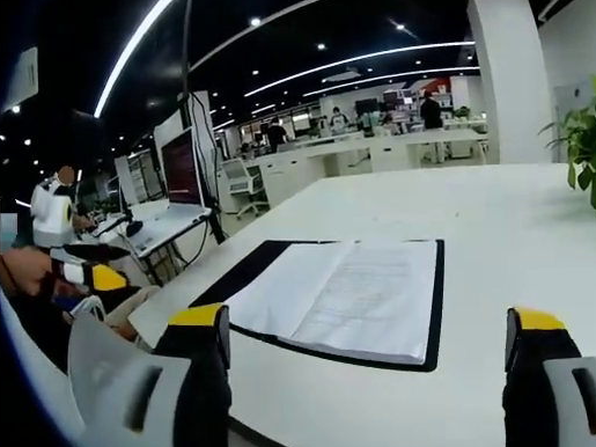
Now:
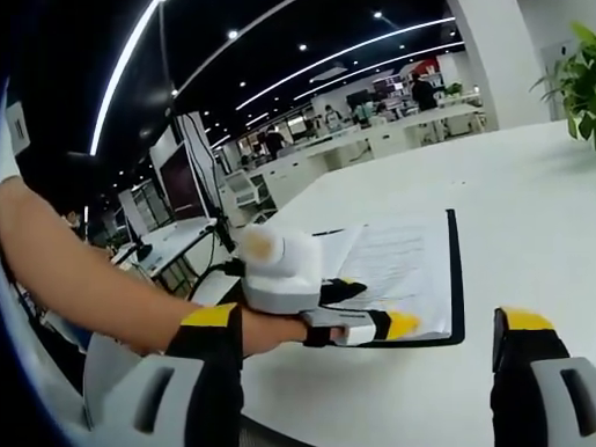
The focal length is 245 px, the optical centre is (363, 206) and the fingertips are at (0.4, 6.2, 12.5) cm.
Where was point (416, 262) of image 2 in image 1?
[400, 287]
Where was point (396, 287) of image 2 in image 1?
[378, 308]
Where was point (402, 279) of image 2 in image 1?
[385, 301]
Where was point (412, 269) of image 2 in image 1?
[396, 293]
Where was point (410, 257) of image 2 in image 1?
[395, 281]
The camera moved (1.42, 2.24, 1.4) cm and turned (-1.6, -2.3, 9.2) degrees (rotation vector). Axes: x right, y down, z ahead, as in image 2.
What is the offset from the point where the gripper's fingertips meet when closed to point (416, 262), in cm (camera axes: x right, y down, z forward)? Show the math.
Match in image 1: (400, 287)
Lens distortion: too large to triangulate
Depth by eye: about 36.1 cm
Right of the camera: about 8.0 cm
Down from the camera: about 8.5 cm
From the fingertips = (right, down, depth) - fingertips = (8.0, 8.5, 36.1) - (0.4, 6.2, 12.5) = (7.6, 2.3, 23.6) cm
Would closing now pinch that exact spot? no
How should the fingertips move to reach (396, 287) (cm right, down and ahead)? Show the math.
Match in image 1: (378, 308)
Lens distortion: too large to triangulate
Depth by eye: about 32.4 cm
Right of the camera: about 4.6 cm
Down from the camera: about 11.3 cm
From the fingertips = (right, down, depth) - fingertips = (4.6, 11.3, 32.4) - (0.4, 6.2, 12.5) = (4.2, 5.1, 19.9) cm
Would closing now pinch that exact spot? no
